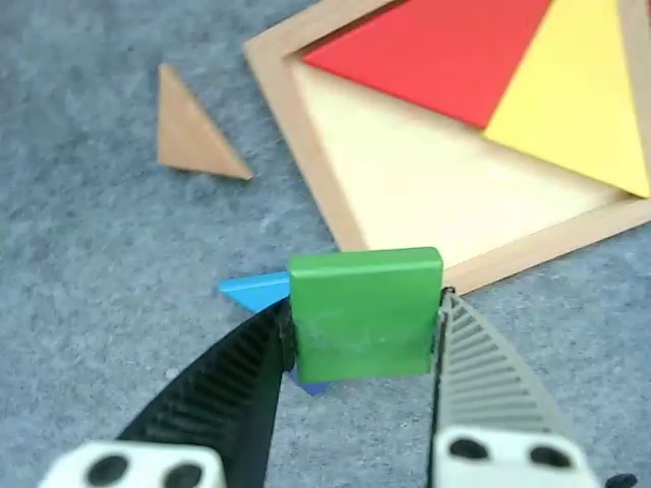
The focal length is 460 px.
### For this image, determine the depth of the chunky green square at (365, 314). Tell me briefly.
Around 12.3 centimeters.

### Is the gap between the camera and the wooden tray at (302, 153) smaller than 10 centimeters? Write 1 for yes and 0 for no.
0

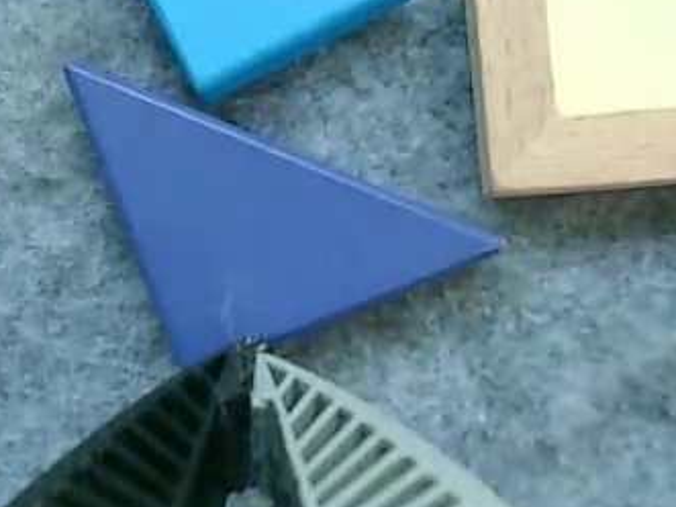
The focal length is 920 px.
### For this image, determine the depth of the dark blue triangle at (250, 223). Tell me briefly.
Around 12.4 centimeters.

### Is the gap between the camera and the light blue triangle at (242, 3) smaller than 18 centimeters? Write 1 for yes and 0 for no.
1

